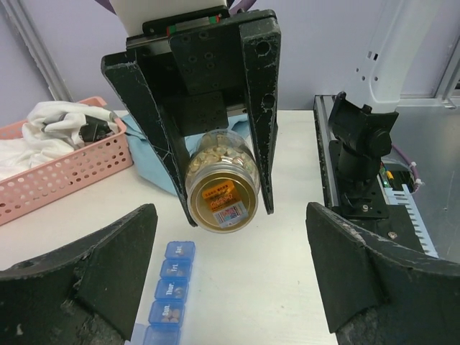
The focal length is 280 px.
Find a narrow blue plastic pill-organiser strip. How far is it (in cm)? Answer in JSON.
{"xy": [168, 308], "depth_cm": 33.0}
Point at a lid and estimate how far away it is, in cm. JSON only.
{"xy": [223, 200], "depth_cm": 15.4}
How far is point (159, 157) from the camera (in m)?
0.186
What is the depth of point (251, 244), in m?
0.413
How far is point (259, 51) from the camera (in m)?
0.150
